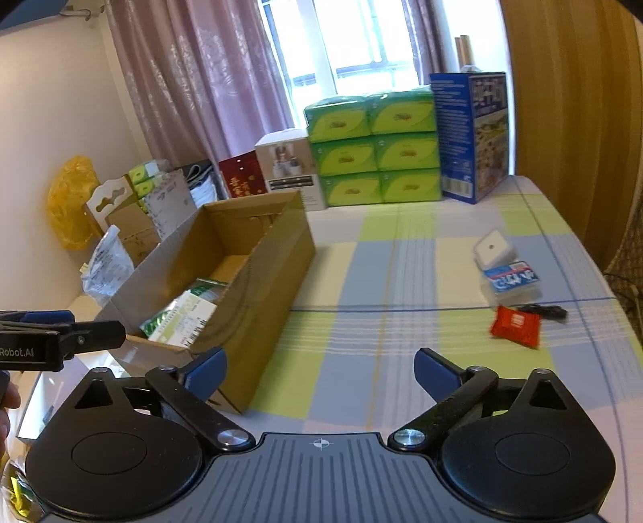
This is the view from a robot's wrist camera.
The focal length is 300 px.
Operator: How far off is the surface at <363, 273> from whoever took this picture?
A. 56.1 inches
B. 19.0 inches
C. 32.7 inches
Robot: B. 19.0 inches
Operator: How far from the camera would you say the surface at <93, 101> is?
A. 27.7 inches
B. 49.3 inches
Robot: B. 49.3 inches
Operator: Range to the surface at <273, 363>?
A. 2.3 inches
B. 8.0 inches
C. 15.0 inches
D. 4.3 inches
Robot: C. 15.0 inches
Operator: What's the depth to the surface at <251, 240>?
A. 22.6 inches
B. 11.4 inches
C. 44.9 inches
D. 5.8 inches
Robot: A. 22.6 inches
Operator: Estimate how far from the lens the surface at <268, 47> is.
A. 9.6 inches
B. 16.2 inches
C. 27.1 inches
D. 45.5 inches
Robot: D. 45.5 inches
